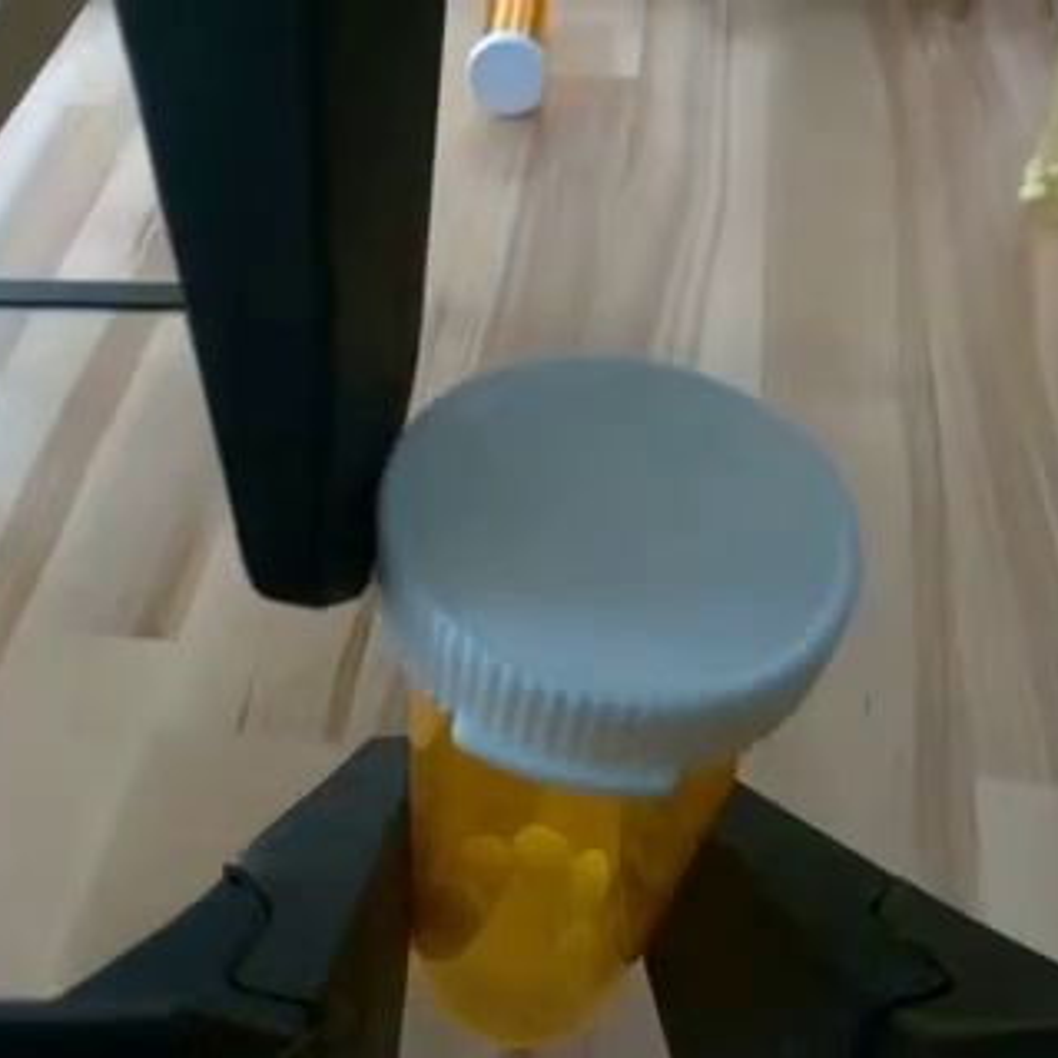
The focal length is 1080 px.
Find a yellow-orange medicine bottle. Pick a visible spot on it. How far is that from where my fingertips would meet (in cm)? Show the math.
Where the fingertips would meet: pixel (541, 793), depth ≈ 11.0 cm
Yellow-orange medicine bottle: pixel (621, 548), depth ≈ 6.3 cm
Forward = object depth − fingertip depth = 6.3 − 11.0 = -4.7 cm
Right of the fingertips ≈ 0.0 cm
Down from the fingertips ≈ -2.2 cm
Straight-line distance = √(forward² + right² + down²) = √((-4.7)² + 0.0² + (-2.2)²) = 5.2 cm
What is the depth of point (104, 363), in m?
0.321
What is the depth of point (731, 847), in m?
0.080
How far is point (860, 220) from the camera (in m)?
0.314
